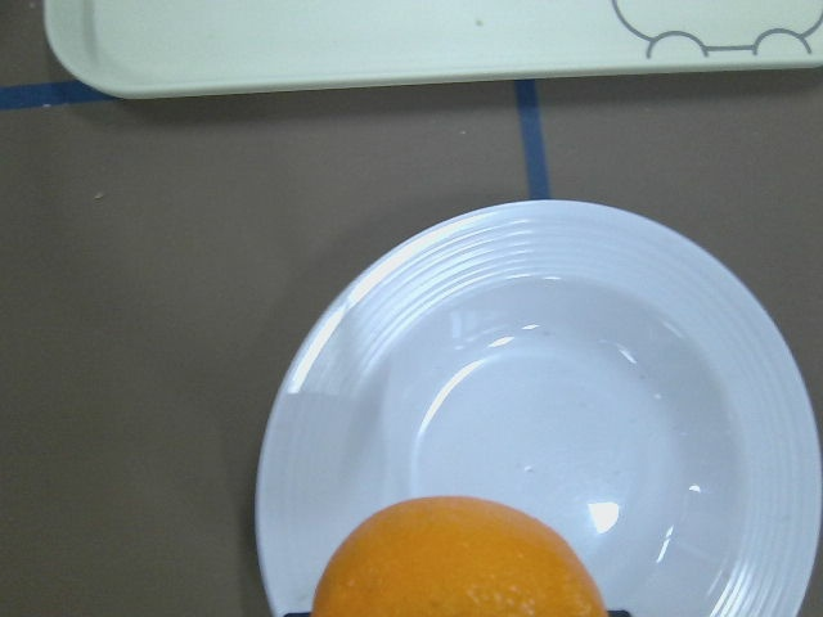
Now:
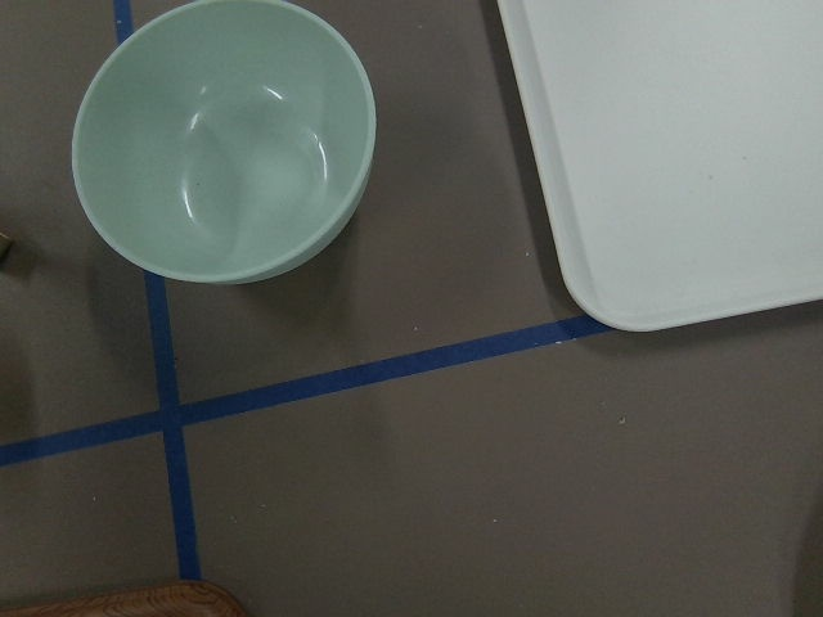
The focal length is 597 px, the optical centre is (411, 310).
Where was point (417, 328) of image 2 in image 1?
out of view
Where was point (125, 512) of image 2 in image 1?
out of view
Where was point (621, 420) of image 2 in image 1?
[102, 195]
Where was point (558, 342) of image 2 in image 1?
[47, 105]
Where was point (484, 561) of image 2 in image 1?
out of view
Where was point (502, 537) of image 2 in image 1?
out of view
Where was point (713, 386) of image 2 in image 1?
[204, 169]
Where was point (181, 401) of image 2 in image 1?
out of view
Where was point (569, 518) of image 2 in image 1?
[26, 288]
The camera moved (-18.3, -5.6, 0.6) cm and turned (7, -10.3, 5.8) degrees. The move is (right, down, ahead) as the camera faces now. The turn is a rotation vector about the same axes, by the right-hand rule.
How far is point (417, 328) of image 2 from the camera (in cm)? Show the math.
Same point in image 1: out of view, so can't triangulate
Depth ≈ 29.0 cm
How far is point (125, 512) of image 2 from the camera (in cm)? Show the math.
Same point in image 1: out of view, so can't triangulate
Depth ≈ 28.5 cm
